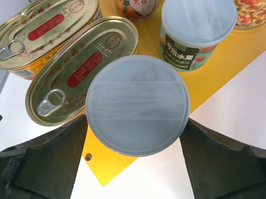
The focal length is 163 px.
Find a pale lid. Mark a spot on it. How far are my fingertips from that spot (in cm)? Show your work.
Where the fingertips would meet: pixel (132, 117), depth ≈ 14.9 cm
Pale lid: pixel (137, 106), depth ≈ 11.7 cm
Forward = object depth − fingertip depth = 11.7 − 14.9 = -3.2 cm
Right of the fingertips ≈ 0.4 cm
Down from the fingertips ≈ -1.2 cm
Distance = √(forward² + right² + down²) = √((-3.2)² + 0.4² + (-1.2)²) = 3.4 cm
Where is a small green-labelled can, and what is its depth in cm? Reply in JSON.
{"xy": [195, 28], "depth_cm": 14.3}
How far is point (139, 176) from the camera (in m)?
0.503
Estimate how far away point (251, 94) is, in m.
0.537
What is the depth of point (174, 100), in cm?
11.6
